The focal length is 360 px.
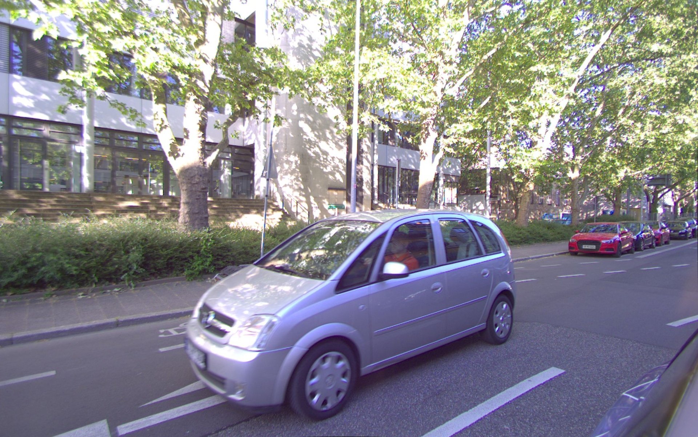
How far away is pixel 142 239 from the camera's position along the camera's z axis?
7287mm

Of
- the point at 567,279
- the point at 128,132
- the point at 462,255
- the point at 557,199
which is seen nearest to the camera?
the point at 462,255

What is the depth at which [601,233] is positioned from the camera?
587 inches

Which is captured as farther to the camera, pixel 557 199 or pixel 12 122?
pixel 557 199

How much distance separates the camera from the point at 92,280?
6.78 metres

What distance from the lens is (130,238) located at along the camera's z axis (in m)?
7.13

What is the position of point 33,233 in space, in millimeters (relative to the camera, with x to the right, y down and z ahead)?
(-5413, 325, 6291)

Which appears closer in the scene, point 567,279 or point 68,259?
point 68,259

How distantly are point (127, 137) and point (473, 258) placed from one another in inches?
951

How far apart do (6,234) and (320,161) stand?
14.1 m

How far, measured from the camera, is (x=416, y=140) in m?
13.3

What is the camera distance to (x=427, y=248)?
4.08 metres

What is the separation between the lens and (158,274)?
7.60 metres

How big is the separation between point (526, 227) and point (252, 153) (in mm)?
16430

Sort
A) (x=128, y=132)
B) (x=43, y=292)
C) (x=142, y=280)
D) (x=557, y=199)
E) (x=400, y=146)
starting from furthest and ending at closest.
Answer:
1. (x=557, y=199)
2. (x=400, y=146)
3. (x=128, y=132)
4. (x=142, y=280)
5. (x=43, y=292)

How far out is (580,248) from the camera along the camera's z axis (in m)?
15.2

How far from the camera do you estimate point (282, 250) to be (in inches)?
163

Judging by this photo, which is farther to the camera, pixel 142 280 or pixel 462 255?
pixel 142 280

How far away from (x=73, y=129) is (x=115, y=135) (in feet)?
17.1

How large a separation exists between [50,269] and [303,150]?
13.9 m

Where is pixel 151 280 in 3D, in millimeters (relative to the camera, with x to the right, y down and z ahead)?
(-3896, 1289, 7286)

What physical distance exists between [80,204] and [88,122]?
3.29m

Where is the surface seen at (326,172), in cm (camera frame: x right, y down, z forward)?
(-100, -223, 2017)
